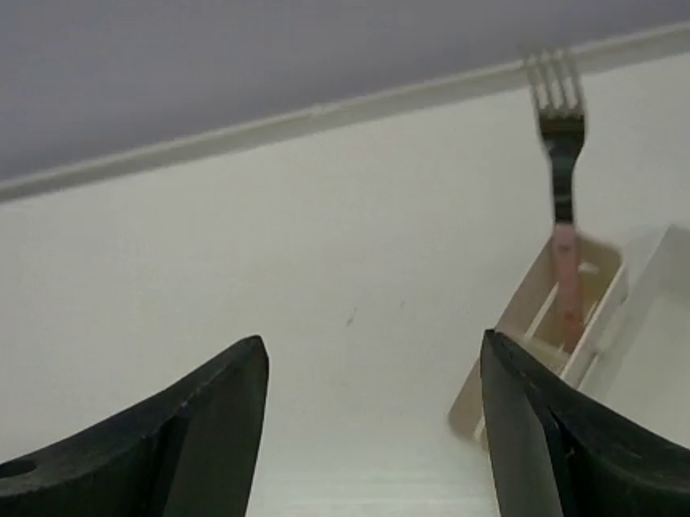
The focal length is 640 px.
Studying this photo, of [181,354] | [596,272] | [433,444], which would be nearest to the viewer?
[596,272]

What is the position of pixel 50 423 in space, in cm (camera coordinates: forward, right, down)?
(59.3, -26.8, 15.1)

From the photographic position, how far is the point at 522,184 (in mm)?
501

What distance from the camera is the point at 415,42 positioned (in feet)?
1.788

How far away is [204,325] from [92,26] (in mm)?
271

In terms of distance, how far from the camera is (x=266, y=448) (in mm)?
497

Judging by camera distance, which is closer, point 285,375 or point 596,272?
point 596,272

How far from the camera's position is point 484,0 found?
50.0 cm

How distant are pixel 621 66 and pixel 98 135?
52.3cm

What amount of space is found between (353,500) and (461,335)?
0.143 m

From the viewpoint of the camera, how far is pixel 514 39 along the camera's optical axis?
534 millimetres

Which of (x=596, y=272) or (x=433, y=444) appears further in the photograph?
(x=433, y=444)

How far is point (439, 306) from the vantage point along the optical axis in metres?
0.488

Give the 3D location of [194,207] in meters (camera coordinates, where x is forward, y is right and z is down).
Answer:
(0.636, -0.147, -0.050)

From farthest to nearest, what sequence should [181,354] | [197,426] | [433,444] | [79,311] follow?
[79,311] → [181,354] → [433,444] → [197,426]

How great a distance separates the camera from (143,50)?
22.52 inches

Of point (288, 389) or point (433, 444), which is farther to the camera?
point (288, 389)

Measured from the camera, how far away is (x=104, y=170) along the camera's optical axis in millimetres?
714

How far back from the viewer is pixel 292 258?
0.562 metres

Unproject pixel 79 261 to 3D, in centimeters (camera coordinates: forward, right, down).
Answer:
(66.7, -27.0, 0.4)

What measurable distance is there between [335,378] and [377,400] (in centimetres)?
4.1

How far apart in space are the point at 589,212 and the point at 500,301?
0.097m

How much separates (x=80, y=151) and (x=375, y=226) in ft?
1.229
